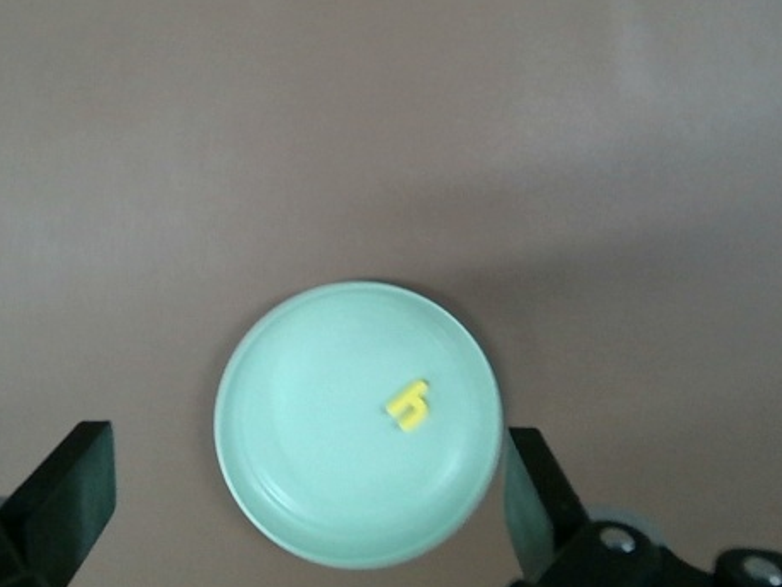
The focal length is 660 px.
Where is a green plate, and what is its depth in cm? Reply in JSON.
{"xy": [361, 422], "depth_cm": 48.3}
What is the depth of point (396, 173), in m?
0.490
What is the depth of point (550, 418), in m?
0.498
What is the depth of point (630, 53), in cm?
50.4
